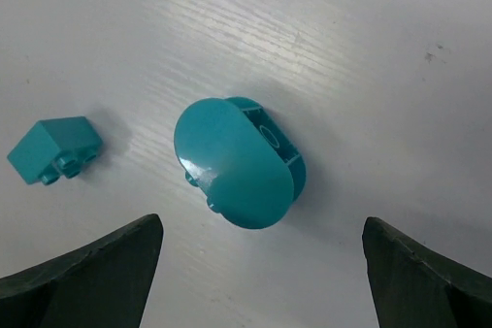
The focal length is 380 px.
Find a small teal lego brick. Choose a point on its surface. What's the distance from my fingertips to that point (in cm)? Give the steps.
Where the fingertips would meet: at (261, 224), depth ≈ 14.9 cm
Small teal lego brick: at (58, 147), depth ≈ 18.8 cm
Ahead = object depth - fingertip depth = 18.8 - 14.9 = 3.9 cm
Right of the fingertips ≈ -10.2 cm
Down from the fingertips ≈ -3.3 cm
Total distance = √(ahead² + right² + down²) = √(3.9² + (-10.2)² + (-3.3)²) = 11.4 cm
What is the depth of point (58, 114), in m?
0.220
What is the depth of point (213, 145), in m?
0.165
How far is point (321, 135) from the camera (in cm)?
18.4
